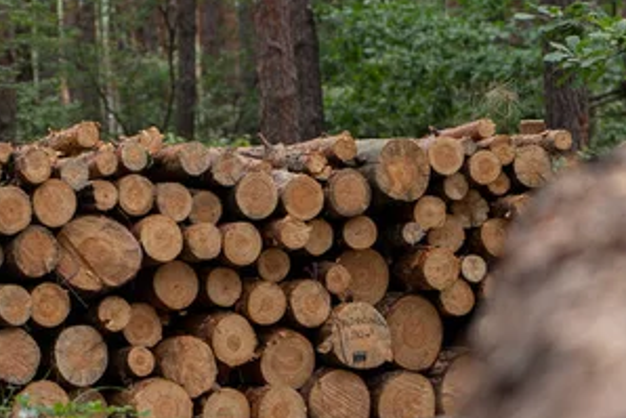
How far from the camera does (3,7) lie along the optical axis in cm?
1619

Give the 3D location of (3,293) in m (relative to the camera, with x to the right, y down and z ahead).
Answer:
(-1.51, 0.41, 6.64)

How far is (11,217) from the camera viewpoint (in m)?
6.71

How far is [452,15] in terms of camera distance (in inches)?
586

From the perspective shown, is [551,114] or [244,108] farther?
[244,108]

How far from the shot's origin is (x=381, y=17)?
14.2 metres

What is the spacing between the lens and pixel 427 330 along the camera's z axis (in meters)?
7.85

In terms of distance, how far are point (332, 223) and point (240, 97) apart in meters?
16.1

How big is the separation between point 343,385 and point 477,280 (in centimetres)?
103

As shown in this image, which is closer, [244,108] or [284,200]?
[284,200]

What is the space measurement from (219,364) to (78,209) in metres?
1.13

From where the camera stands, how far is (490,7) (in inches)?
572

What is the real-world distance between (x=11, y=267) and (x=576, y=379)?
19.1 ft

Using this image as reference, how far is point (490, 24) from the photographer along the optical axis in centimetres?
1413

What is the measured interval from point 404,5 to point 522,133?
578 cm

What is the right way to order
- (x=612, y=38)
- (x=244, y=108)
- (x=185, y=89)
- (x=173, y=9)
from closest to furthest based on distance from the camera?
1. (x=612, y=38)
2. (x=185, y=89)
3. (x=244, y=108)
4. (x=173, y=9)

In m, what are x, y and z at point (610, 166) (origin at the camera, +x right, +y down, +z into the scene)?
(0.37, -0.05, 1.72)

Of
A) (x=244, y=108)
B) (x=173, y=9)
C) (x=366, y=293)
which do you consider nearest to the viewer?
(x=366, y=293)

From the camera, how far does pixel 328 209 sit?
7524 millimetres

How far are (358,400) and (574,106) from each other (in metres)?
4.31

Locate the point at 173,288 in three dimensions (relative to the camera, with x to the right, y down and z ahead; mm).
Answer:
(-734, 419, 7179)

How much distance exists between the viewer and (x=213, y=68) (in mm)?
24956

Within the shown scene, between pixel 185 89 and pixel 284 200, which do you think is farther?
pixel 185 89
